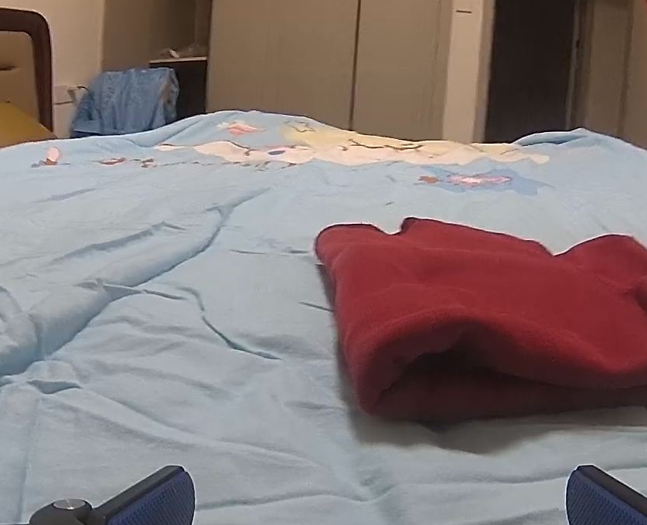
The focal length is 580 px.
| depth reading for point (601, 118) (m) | 3.90 |
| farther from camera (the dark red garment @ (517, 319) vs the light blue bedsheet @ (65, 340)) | light blue bedsheet |
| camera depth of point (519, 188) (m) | 0.91 |
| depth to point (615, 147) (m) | 1.39 |
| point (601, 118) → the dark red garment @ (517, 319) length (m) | 4.29 |
